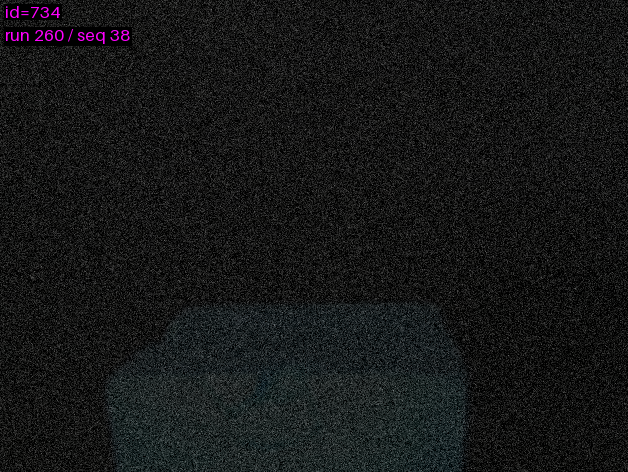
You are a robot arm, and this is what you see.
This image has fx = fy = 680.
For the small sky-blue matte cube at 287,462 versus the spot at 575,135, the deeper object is the spot at 575,135.
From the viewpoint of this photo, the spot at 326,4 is 0.393 metres away.
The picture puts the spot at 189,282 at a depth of 0.446 metres.
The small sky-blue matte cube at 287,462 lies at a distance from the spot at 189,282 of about 0.338 metres.
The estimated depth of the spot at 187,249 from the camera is 0.441 metres.
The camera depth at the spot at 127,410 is 0.116 metres.
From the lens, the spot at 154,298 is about 0.452 metres away.
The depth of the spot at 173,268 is 0.445 metres.
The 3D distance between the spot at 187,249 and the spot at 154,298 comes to 0.042 metres.
